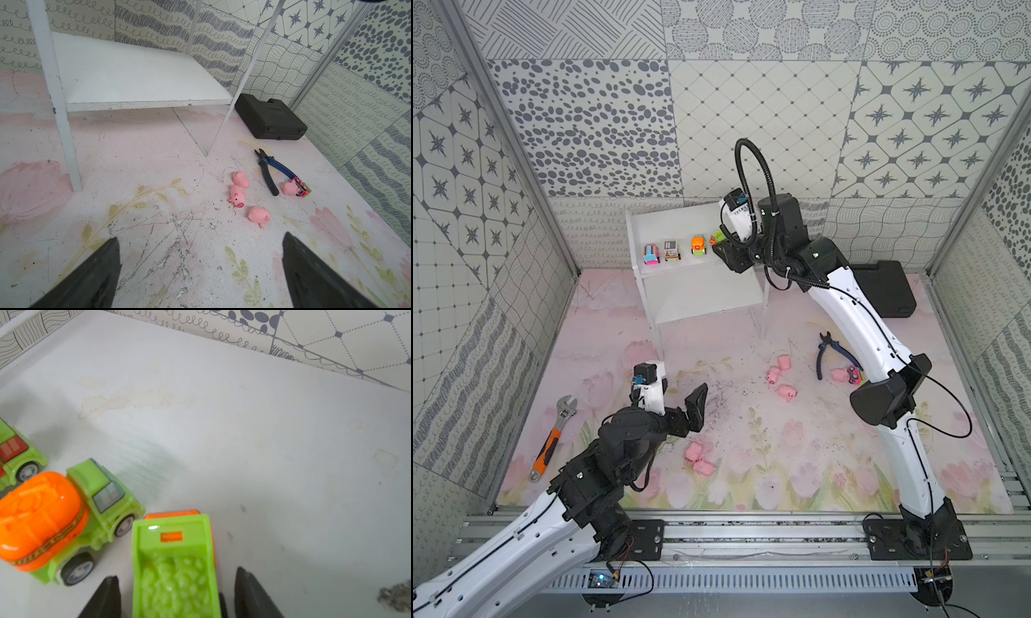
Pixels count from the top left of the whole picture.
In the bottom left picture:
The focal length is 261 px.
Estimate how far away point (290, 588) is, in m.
0.100
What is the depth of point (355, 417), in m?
0.148
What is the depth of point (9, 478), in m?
0.126
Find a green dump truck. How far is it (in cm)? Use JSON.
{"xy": [175, 595], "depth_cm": 8.0}
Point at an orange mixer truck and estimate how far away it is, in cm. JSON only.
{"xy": [48, 518], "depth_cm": 8.7}
